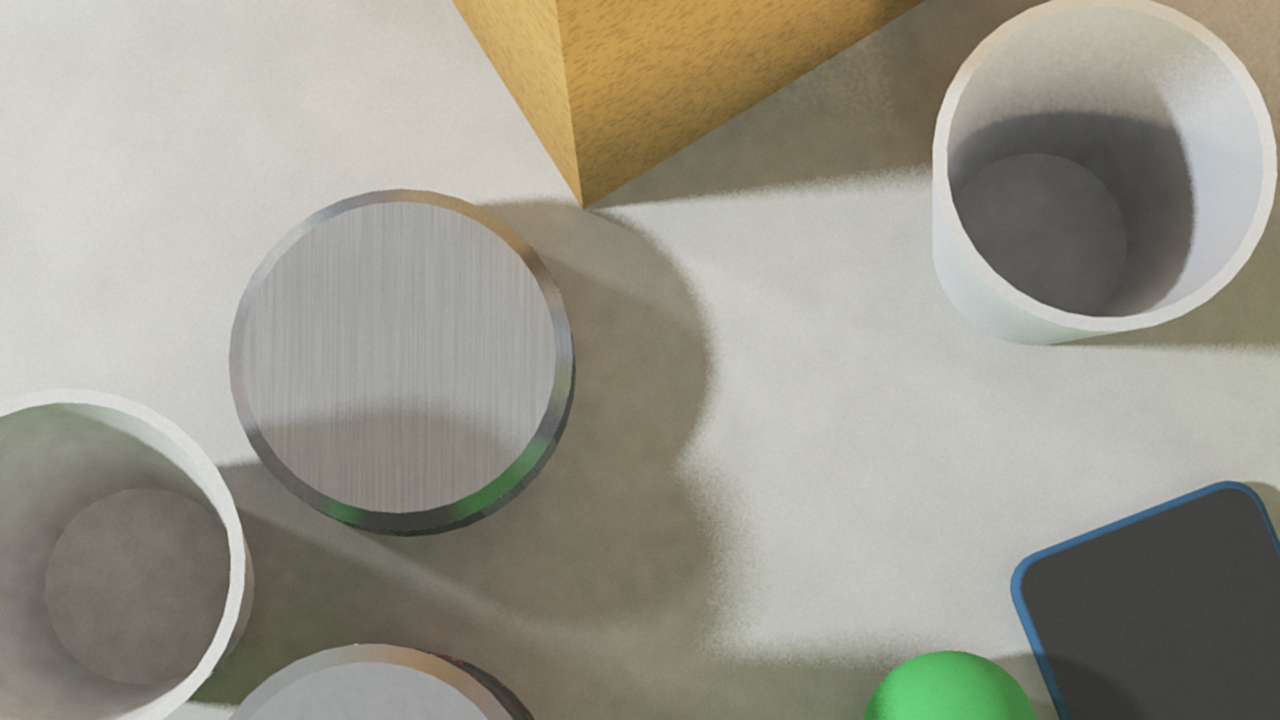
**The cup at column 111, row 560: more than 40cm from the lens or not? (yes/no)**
Yes

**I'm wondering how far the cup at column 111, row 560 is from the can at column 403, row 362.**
9.5cm

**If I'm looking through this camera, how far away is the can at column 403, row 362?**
66.6cm

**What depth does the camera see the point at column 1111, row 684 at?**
68.3cm

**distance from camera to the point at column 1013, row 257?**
70.0cm

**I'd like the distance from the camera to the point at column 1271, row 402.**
70.0cm

